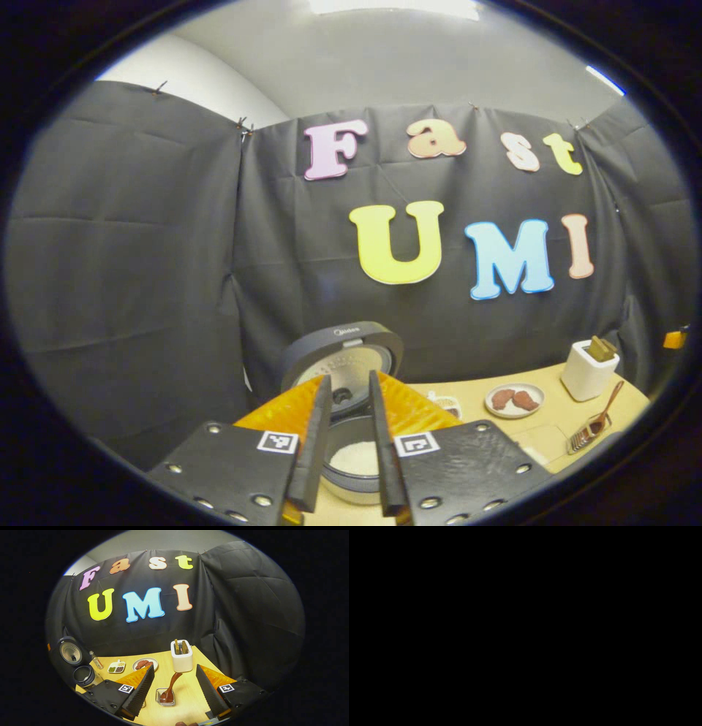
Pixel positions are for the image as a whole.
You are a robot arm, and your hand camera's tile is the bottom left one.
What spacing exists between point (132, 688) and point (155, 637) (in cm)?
75.9

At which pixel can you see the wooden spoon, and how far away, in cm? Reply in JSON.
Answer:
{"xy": [170, 691], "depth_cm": 27.3}

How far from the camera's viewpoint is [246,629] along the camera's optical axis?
22.97 inches

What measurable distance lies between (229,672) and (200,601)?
931 mm

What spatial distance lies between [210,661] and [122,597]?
949 millimetres

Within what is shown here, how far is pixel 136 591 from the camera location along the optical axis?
668 mm

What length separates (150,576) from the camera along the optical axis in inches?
26.22

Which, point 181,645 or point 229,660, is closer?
point 181,645

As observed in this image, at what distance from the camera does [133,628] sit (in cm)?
73.6

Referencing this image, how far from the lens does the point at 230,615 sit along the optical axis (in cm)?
72.9

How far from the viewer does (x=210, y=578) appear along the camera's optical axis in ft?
2.581

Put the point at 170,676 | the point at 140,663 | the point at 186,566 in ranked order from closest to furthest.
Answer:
the point at 170,676
the point at 140,663
the point at 186,566

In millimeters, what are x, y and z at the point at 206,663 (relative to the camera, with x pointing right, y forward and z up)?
(230, 547, -272)

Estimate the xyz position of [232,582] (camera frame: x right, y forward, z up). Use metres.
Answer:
(0.548, 0.566, 0.509)

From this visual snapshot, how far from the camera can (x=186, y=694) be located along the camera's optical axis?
321mm

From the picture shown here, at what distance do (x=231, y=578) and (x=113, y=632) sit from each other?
1281 millimetres

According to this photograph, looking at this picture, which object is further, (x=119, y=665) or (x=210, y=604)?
(x=210, y=604)

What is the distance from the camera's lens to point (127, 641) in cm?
74.4
